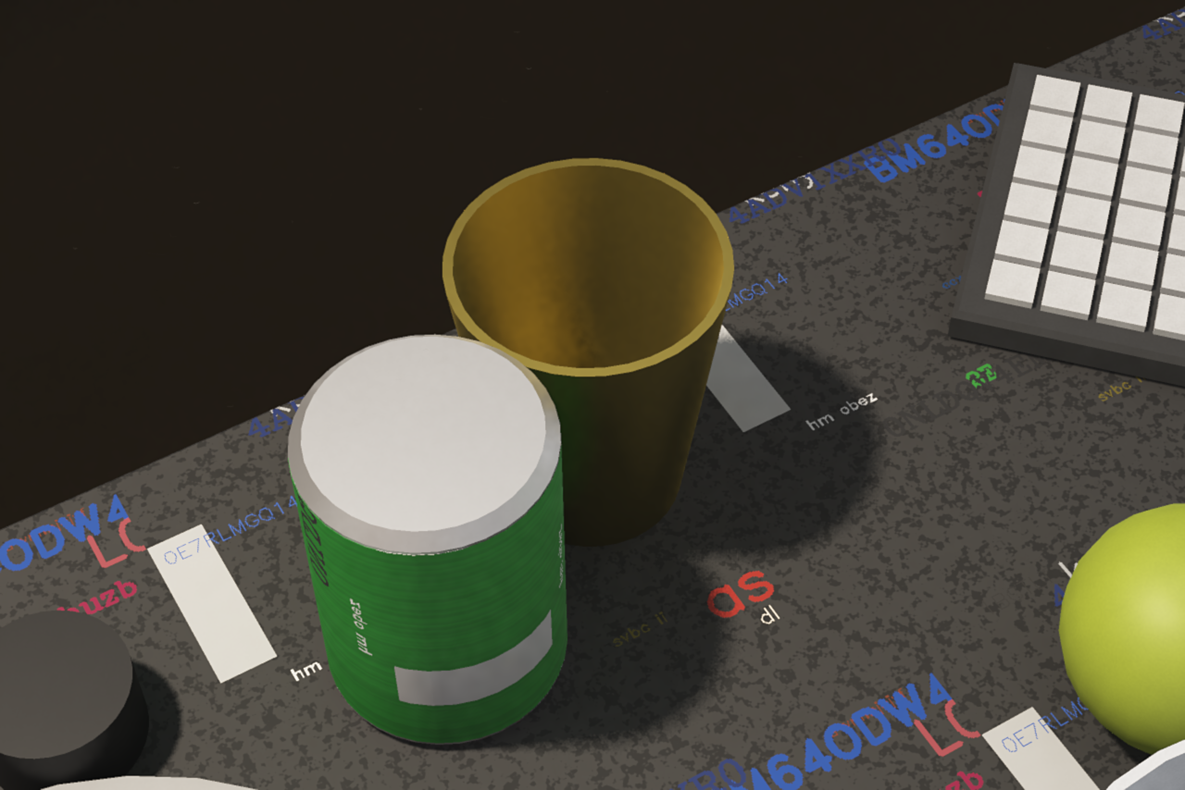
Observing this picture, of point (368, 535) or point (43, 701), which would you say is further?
point (43, 701)

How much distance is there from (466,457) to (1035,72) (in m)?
0.33

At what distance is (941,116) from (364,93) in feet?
0.78

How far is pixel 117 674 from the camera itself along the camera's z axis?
629 mm

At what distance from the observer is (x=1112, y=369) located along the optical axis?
0.73m

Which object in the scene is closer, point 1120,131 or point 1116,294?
point 1116,294

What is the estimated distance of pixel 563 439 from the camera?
63.3cm

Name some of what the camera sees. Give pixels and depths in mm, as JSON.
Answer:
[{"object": "cup", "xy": [600, 304], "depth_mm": 692}]

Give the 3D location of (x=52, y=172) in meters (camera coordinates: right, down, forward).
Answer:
(-0.207, -0.085, 0.826)

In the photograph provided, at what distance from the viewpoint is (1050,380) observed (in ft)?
2.40

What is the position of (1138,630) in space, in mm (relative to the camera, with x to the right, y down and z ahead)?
(152, 65, 600)

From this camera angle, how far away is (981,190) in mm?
786

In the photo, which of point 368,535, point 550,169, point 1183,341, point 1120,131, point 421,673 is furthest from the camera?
point 1120,131

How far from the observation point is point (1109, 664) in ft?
1.99

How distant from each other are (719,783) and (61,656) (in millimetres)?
197

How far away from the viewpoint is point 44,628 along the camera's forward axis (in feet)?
2.10

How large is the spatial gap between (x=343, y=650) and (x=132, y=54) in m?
0.29

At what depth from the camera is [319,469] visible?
0.57m
